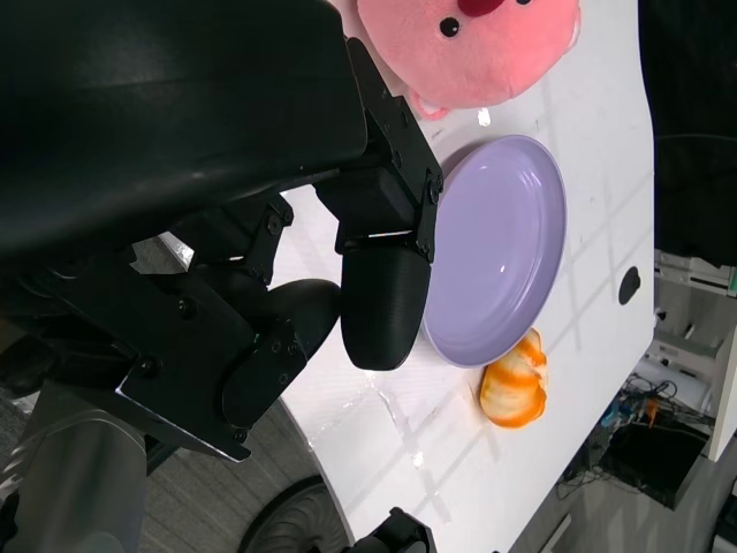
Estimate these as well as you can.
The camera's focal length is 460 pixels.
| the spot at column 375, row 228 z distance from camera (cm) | 13.0 |
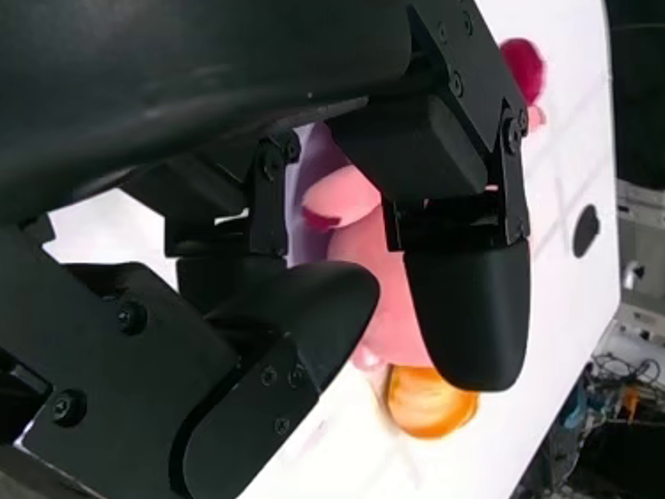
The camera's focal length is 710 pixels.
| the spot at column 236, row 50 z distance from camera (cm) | 7.2 |
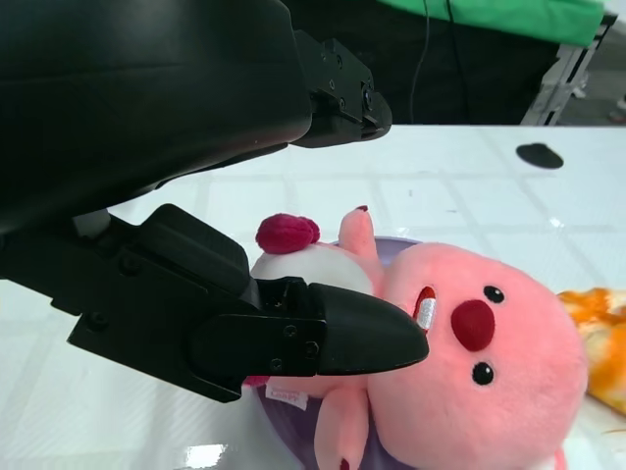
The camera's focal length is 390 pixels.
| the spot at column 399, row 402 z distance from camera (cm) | 16.2 |
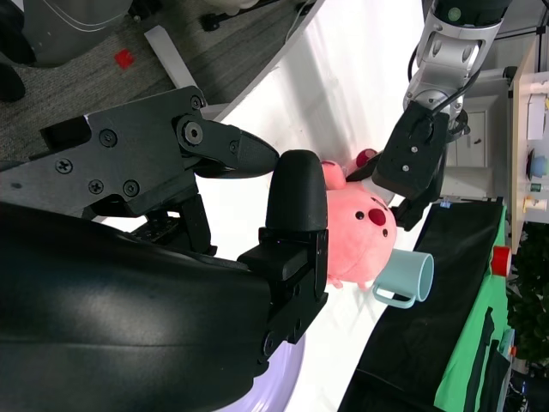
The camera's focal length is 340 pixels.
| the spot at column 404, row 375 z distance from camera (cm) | 97.2 |
